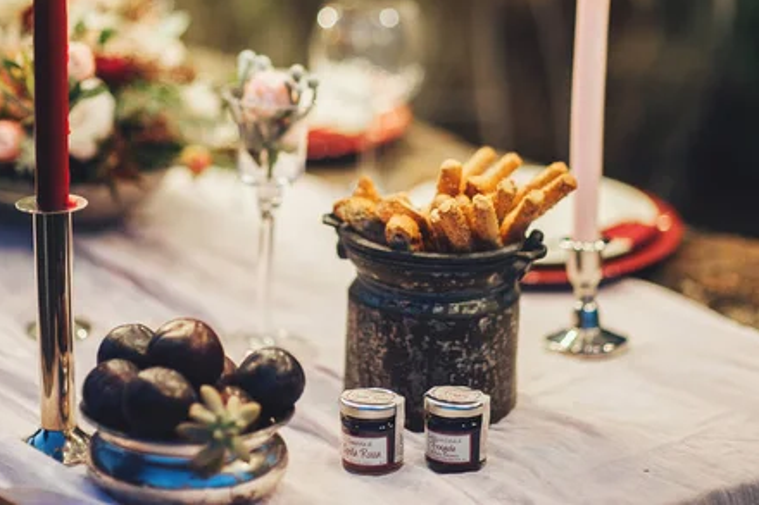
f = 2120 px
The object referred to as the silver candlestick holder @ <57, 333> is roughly 0.16 meters long.
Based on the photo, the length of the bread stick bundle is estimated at 0.17 meters.
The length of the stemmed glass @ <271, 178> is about 0.22 meters.
